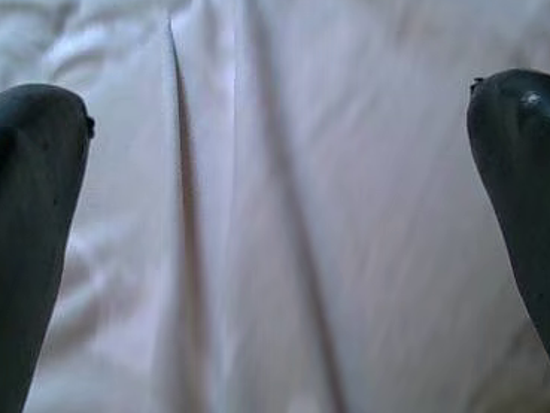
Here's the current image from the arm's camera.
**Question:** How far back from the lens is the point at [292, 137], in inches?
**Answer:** 10.2 inches

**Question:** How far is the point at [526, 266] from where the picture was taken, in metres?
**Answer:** 0.085 metres

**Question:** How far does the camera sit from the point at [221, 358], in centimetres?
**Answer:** 20.1 centimetres

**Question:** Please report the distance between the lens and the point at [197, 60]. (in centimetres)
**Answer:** 32.2 centimetres

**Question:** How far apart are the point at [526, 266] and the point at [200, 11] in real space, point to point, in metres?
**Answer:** 0.311 metres

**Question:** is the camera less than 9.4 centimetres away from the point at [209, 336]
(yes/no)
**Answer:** No

